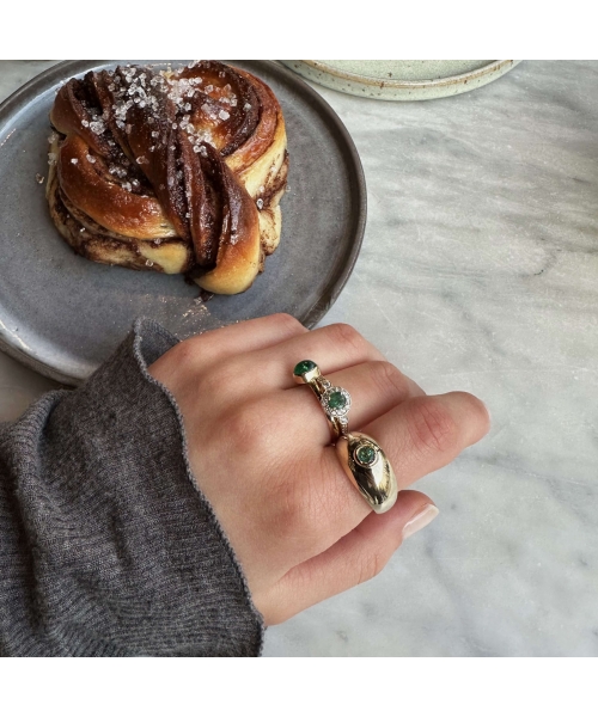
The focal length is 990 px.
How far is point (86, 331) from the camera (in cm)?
42.3
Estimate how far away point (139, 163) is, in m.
0.41
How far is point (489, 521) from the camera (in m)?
0.42
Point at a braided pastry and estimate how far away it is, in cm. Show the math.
Position in the image: (171, 171)
Endpoints: (54, 133), (279, 207)
Size in the image = √((279 − 54)² + (207 − 133)²) = 237 px
Actual size ≈ 10.0 cm
Depth = focal length × actual size ÷ size in the image = 990 × 10.0 ÷ 237 = 41.8 cm
